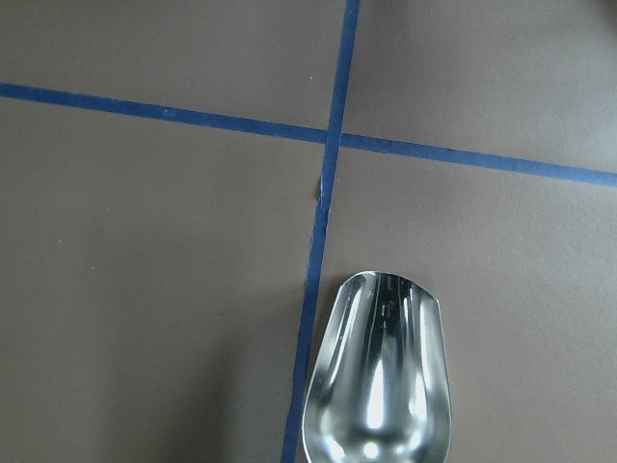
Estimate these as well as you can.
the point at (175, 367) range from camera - 32.2 centimetres.
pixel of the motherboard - Not in this picture.
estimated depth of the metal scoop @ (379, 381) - 31.1 centimetres.
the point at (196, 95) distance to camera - 32.5 centimetres.
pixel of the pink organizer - Not in the image.
